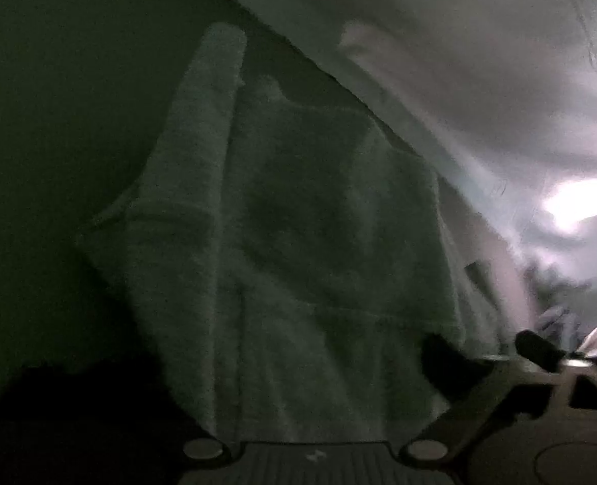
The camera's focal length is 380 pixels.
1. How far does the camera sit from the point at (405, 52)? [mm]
Roughly 369 millimetres
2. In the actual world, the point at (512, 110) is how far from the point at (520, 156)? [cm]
Roughly 9.9 centimetres
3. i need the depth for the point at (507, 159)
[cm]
Roughly 49.0 centimetres
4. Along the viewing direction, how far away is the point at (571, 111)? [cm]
Roughly 38.3 centimetres
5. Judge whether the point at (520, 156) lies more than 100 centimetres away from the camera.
No
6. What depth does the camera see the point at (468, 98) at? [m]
Roughly 0.410 metres
